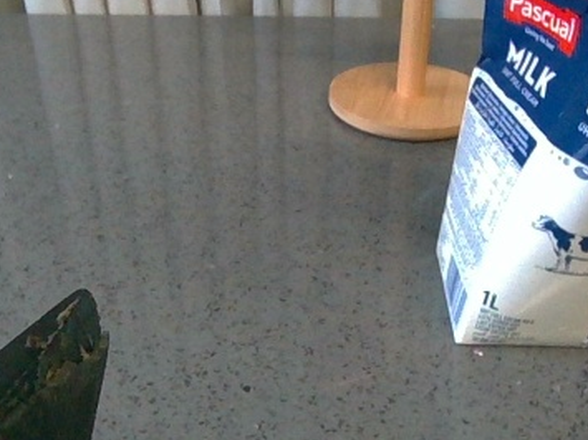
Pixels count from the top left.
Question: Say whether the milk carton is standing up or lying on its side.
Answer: The milk carton is standing upright.

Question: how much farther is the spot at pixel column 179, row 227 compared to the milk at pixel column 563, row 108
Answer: 151 millimetres

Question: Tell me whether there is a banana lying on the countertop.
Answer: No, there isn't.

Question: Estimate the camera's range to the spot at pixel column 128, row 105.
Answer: 528 millimetres

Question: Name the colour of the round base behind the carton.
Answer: The round base is light brown.

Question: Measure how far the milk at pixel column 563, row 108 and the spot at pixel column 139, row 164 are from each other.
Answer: 293 millimetres

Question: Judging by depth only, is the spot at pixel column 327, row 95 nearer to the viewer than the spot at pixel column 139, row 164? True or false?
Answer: false

